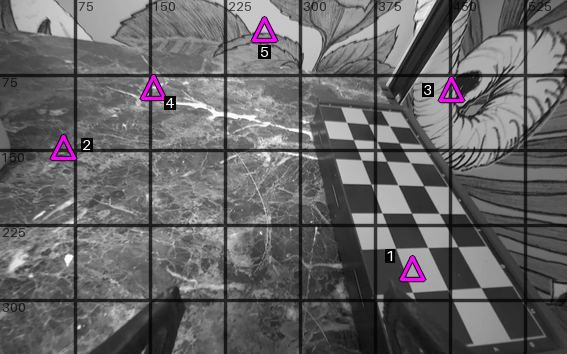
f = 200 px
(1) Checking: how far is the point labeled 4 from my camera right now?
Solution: That's 275 mm.
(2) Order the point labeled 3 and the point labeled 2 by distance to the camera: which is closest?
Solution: That's the point labeled 2.
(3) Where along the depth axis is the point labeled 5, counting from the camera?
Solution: I'd say 356 mm.
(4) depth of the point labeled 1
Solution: Roughly 141 mm.
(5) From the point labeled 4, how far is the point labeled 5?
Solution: 215 mm
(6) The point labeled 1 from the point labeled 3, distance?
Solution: Roughly 334 mm.
